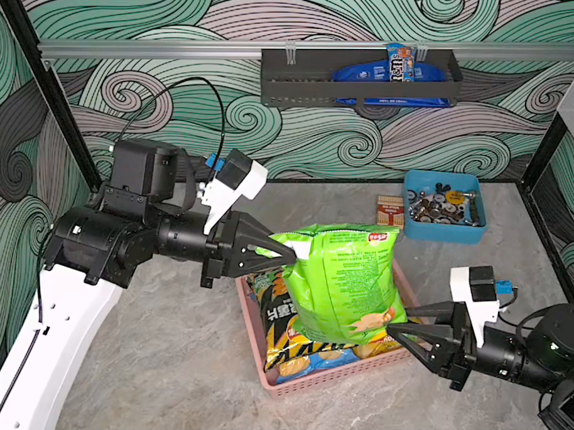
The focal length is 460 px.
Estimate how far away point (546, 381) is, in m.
0.52
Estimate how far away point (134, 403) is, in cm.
86.1
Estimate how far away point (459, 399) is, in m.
0.87
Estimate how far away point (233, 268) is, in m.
0.53
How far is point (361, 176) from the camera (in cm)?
127.2
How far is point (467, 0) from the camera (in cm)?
91.2
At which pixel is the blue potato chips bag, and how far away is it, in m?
(321, 363), 0.866 m
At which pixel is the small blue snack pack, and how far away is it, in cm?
(400, 58), 92.6 cm
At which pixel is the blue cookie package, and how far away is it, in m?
(368, 71), 0.947 m
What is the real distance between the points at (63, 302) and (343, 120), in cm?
87.5
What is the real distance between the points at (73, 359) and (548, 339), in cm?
47.2
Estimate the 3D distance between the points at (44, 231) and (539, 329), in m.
1.00
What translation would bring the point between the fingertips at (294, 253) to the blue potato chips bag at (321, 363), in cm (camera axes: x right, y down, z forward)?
5.4, 23.3, 32.7
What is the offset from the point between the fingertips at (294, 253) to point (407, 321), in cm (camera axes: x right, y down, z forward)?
14.3, 8.8, 3.8
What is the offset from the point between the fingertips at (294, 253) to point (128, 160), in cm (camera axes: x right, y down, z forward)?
-17.1, -10.2, -6.9
